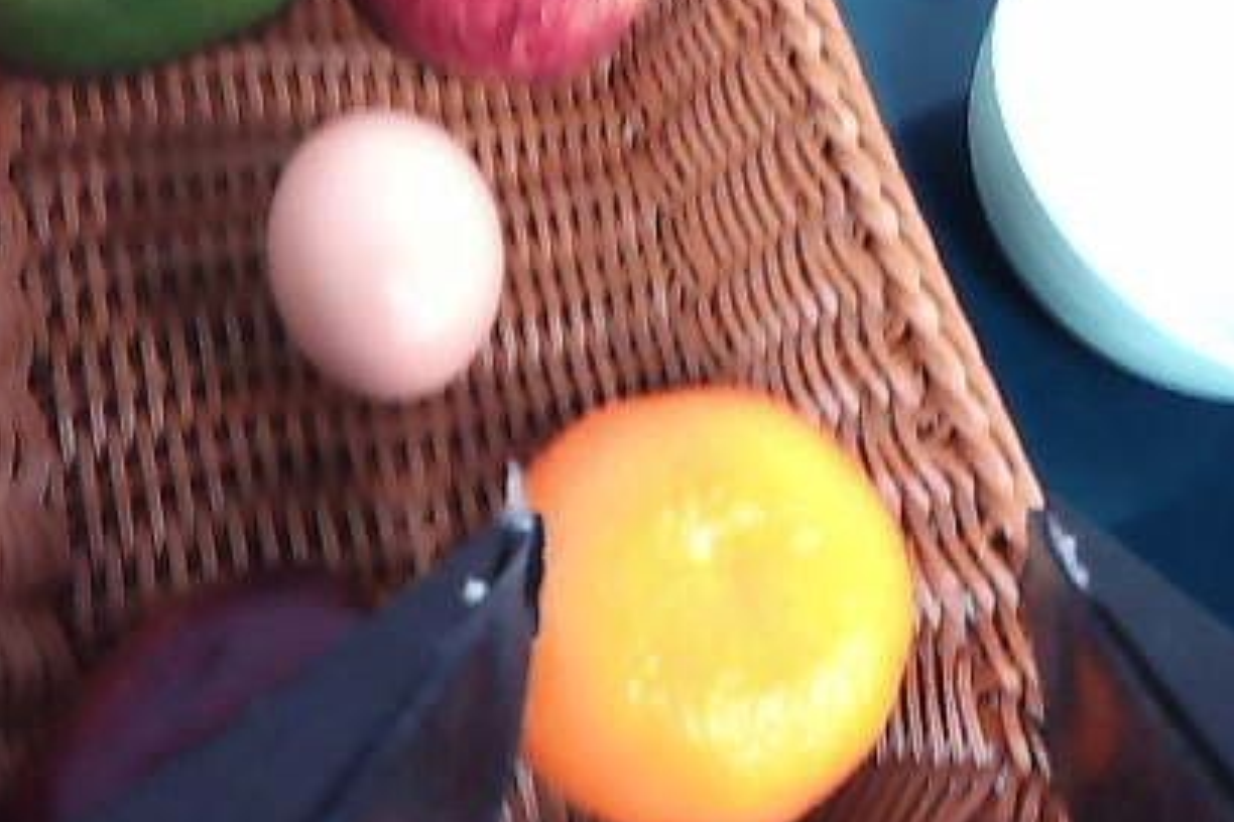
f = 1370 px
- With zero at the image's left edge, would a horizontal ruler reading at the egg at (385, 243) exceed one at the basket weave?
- yes
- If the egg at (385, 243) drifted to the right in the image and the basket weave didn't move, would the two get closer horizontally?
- no
